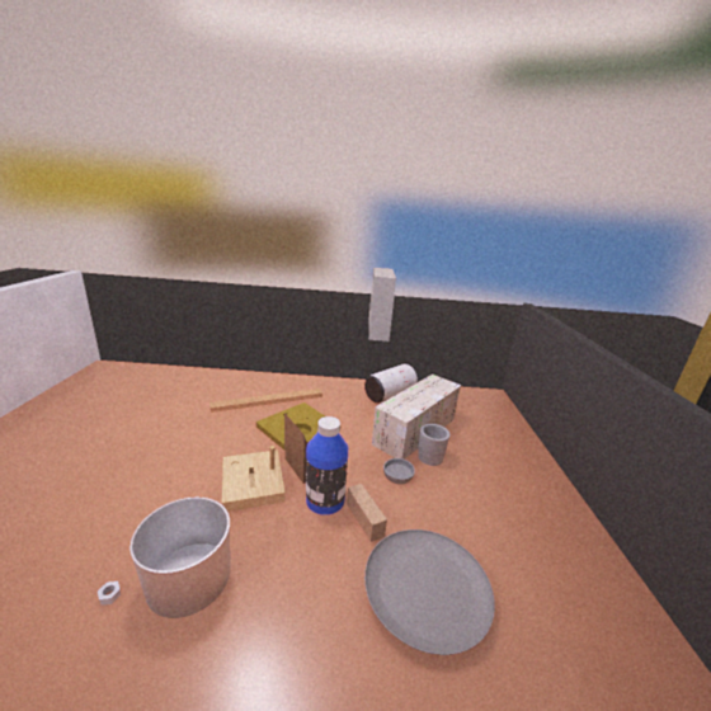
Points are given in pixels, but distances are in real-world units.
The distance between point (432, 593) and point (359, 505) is 13.8 centimetres.
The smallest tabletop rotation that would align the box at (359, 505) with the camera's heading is 29 deg.
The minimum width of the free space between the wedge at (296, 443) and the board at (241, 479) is 1.2 centimetres.
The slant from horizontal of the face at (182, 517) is 88 deg.
